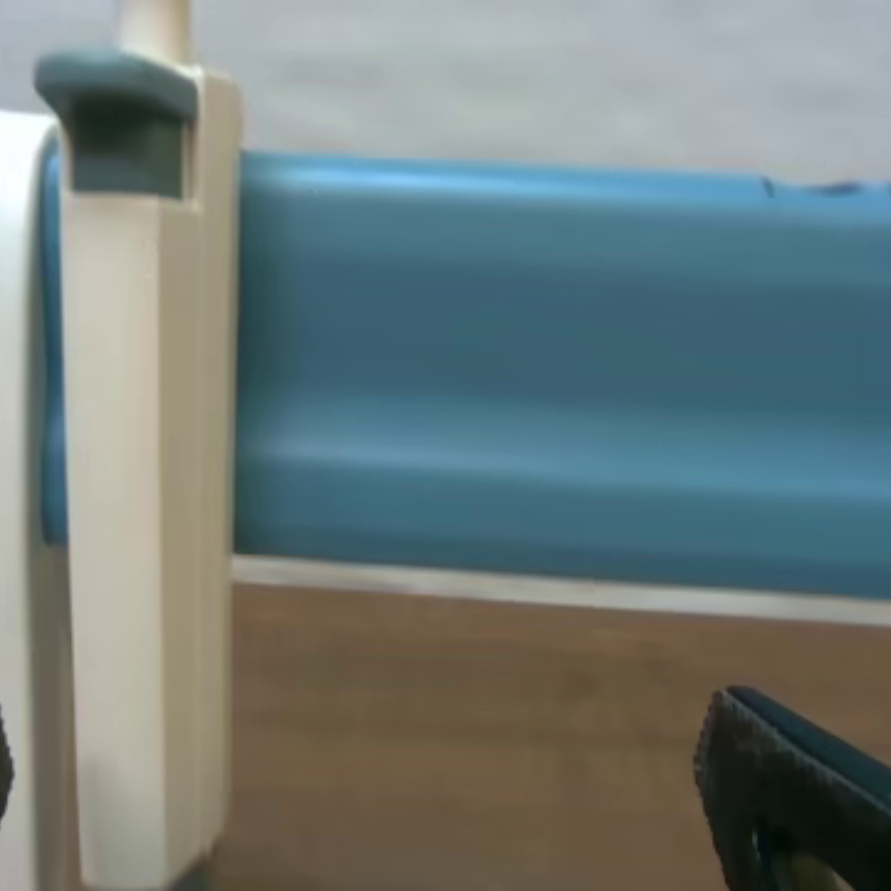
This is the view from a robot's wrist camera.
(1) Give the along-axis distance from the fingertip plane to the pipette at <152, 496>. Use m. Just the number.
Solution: 0.030
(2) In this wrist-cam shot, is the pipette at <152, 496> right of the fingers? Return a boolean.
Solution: false
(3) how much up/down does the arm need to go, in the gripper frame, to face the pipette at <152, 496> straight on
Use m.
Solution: 0.010 up
